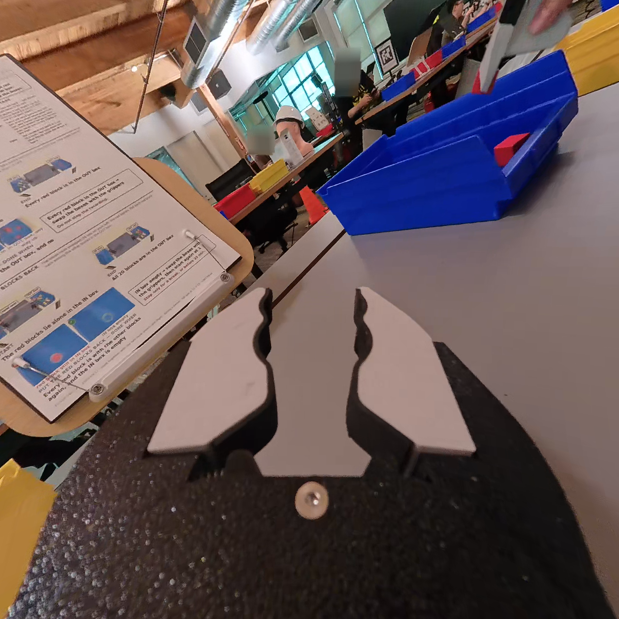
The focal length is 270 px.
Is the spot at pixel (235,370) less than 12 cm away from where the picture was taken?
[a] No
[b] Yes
[b]
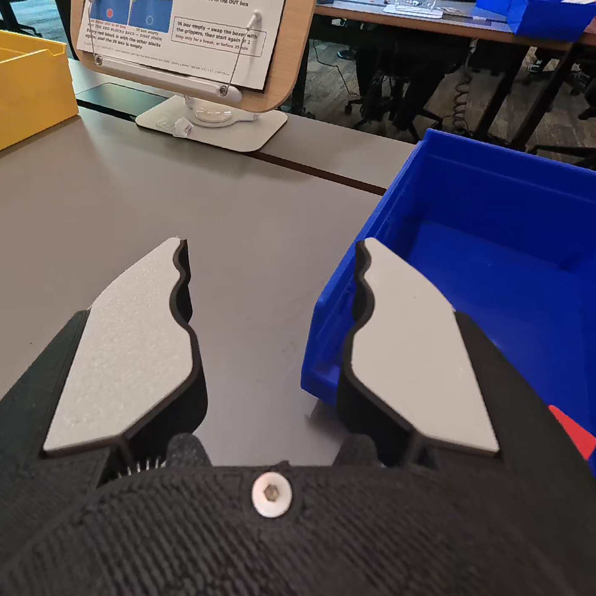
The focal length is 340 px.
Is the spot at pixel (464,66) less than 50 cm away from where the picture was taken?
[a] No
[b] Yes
[a]
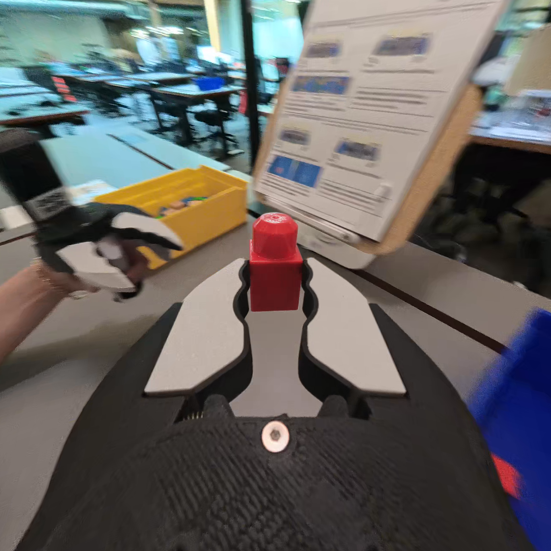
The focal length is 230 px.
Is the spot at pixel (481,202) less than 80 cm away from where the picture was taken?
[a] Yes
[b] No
[b]
